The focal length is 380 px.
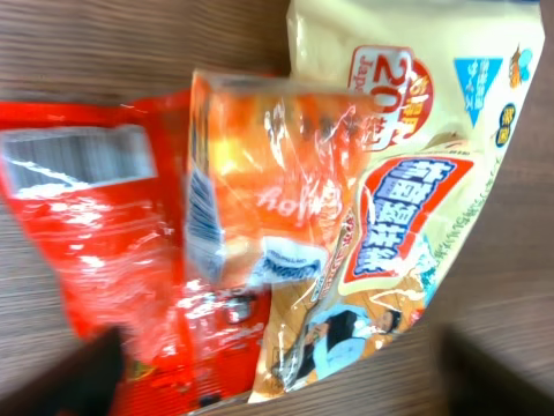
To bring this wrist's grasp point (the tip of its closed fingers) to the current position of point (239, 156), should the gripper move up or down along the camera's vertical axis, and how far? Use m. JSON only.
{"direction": "up", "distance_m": 0.047}

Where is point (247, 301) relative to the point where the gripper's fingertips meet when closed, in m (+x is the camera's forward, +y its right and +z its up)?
(0.086, -0.015, -0.011)

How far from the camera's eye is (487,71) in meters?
0.149

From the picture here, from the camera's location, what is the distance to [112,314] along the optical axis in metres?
0.147

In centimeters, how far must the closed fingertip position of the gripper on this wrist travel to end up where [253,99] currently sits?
6.2

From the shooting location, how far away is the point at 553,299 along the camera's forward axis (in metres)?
0.363

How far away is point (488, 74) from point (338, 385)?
0.248 meters

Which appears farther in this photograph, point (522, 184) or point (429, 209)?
point (522, 184)

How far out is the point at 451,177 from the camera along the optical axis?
6.88 inches

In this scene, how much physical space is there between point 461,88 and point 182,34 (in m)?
0.110

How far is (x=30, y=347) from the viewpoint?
0.602 ft

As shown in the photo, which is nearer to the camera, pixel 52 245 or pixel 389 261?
pixel 52 245

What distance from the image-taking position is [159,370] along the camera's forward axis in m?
0.179

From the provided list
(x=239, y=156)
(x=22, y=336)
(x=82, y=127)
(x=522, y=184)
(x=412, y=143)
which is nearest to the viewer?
(x=239, y=156)

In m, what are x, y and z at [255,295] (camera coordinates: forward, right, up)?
(0.183, -0.010, -0.043)

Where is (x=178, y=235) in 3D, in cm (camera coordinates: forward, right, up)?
(14.2, -3.7, -1.0)

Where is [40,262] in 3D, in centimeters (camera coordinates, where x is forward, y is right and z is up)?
(16.5, -10.4, -2.4)

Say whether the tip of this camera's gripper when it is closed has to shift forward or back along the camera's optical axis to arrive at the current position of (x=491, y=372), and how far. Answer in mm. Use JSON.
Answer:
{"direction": "back", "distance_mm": 29}

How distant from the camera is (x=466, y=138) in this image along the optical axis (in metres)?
0.162

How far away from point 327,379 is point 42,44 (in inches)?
10.78

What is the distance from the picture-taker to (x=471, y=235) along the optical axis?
0.265 meters

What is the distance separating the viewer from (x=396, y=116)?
14.3 cm

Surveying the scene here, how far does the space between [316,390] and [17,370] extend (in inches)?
7.87

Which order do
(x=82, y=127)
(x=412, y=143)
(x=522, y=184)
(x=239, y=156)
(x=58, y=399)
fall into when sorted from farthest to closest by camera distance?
(x=522, y=184), (x=412, y=143), (x=82, y=127), (x=239, y=156), (x=58, y=399)

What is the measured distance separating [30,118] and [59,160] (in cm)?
1.7

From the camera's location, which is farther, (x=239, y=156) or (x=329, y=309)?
(x=329, y=309)

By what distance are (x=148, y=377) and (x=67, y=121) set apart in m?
0.122
